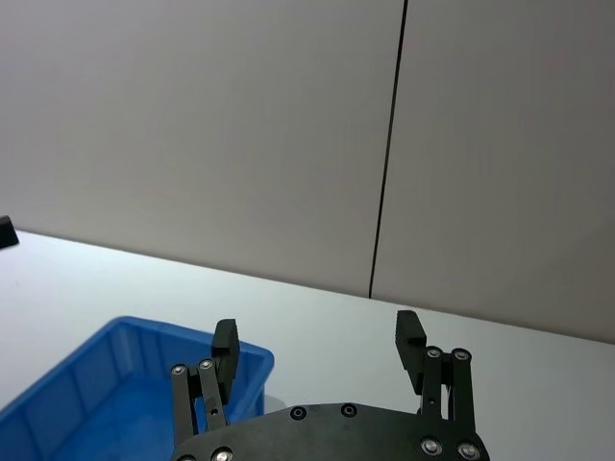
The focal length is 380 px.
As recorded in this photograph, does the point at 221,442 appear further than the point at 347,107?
No

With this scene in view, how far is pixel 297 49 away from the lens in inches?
18.31

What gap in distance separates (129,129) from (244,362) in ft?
1.354

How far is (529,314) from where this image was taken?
51.0 cm

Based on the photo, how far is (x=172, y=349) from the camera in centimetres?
38.1

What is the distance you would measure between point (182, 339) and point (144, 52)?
1.308 ft

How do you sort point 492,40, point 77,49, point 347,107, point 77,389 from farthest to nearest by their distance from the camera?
point 77,49, point 347,107, point 492,40, point 77,389

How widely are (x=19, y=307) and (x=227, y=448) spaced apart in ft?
1.859

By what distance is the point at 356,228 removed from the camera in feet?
1.756

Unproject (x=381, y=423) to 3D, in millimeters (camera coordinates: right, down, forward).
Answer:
(20, 51, 100)

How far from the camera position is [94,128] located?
0.590 meters

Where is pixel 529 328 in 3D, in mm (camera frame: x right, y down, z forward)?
(309, 135, 517)

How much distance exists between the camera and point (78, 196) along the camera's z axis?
0.655 m

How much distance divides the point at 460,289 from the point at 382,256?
0.381ft

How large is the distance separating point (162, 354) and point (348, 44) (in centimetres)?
40.6

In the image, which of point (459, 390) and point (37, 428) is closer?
point (459, 390)

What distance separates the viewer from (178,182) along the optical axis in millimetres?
589

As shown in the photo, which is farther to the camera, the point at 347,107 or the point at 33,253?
the point at 33,253

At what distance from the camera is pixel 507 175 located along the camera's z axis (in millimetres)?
449

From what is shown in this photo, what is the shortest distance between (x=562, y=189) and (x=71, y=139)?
709mm

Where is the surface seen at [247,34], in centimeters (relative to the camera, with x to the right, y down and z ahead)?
(-7.3, -24.9, 47.4)

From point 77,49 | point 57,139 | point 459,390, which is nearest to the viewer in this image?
point 459,390

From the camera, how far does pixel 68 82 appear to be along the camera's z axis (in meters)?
0.570
